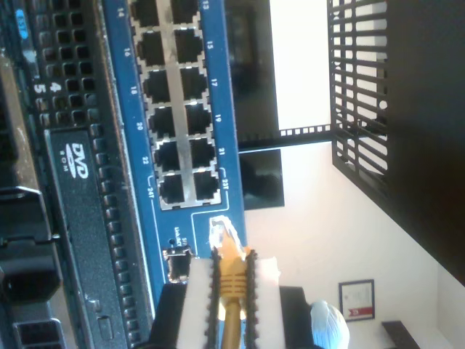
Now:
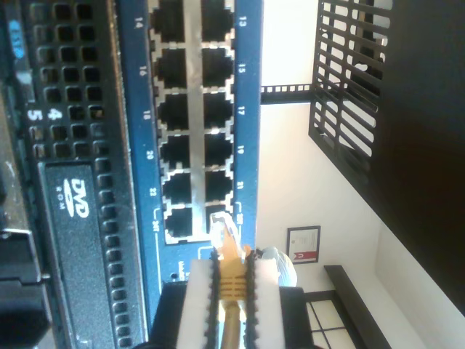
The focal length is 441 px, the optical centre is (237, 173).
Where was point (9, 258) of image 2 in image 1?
[24, 218]
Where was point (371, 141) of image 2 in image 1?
[385, 154]
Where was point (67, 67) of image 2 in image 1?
[63, 47]
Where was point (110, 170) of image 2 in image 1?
[103, 134]
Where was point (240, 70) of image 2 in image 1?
[208, 47]
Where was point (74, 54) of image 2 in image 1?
[68, 36]
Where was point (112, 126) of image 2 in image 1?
[102, 96]
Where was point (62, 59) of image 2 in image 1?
[58, 41]
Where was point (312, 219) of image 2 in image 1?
[363, 271]
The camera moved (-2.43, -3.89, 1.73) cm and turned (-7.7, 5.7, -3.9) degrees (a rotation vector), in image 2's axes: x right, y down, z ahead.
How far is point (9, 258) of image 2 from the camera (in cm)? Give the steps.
Same point in image 1: (24, 218)
Lens distortion: small
With the camera's turn undone = (24, 218) rotated by (7.7, -5.7, 3.9) degrees = (-33, 143)
Disparity in y = 143 - 258 = -115 px
Pixels from centre = 143 - 173 = -30 px
Depth = (focal length × move down - pixels from centre × move ahead) / disparity = (441 × (-3.89) - (-30) × 1.73) / (-115) = (-1715.49 - (-51.9)) / (-115) = -1663.59 / (-115) = 14.5 cm
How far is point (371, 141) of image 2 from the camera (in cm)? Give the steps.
Same point in image 1: (385, 154)
Lens distortion: small
With the camera's turn undone = (385, 154) rotated by (7.7, -5.7, 3.9) degrees = (342, 104)
Disparity in y = 104 - 141 = -37 px
Pixels from centre = 104 - 173 = -69 px
Depth = (focal length × move down - pixels from centre × move ahead) / disparity = (441 × (-3.89) - (-69) × 1.73) / (-37) = (-1715.49 - (-119.37)) / (-37) = -1596.12 / (-37) = 43.1 cm
